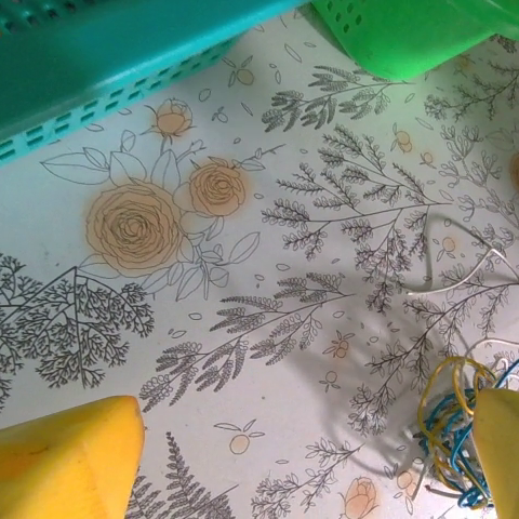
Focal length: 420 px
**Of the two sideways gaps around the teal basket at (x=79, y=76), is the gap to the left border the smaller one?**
yes

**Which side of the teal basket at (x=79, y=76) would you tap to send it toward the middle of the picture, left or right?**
left

